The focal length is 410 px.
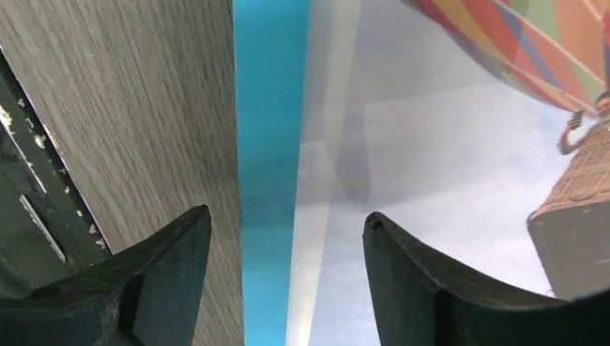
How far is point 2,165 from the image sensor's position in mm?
142

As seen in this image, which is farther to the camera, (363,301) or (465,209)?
(363,301)

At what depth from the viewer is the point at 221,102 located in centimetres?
13.7

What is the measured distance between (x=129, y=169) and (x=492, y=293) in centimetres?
12.7

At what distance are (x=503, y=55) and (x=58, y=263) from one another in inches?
7.64

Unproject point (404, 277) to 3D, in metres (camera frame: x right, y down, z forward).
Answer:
(0.024, 0.025, 0.098)

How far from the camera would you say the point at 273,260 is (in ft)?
0.57

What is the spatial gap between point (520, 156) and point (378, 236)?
73mm

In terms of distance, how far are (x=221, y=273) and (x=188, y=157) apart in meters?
0.07

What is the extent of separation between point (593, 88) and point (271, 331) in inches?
6.74

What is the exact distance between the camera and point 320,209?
6.42 inches

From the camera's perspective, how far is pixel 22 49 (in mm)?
119

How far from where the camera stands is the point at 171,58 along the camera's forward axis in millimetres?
126

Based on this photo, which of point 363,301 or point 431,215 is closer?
point 431,215

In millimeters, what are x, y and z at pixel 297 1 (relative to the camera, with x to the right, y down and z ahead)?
(-2, -49, 115)

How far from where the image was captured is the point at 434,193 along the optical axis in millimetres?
166

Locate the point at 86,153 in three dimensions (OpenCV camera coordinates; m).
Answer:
(-0.079, -0.007, 0.143)

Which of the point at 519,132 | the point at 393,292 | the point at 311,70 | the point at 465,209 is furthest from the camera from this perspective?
the point at 465,209

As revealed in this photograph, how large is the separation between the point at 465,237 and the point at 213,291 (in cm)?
12.2

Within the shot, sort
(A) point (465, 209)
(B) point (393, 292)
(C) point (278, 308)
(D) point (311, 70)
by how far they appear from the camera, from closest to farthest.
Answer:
(B) point (393, 292) → (D) point (311, 70) → (A) point (465, 209) → (C) point (278, 308)

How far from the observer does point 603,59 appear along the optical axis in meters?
0.13

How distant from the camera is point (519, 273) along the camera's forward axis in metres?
0.20
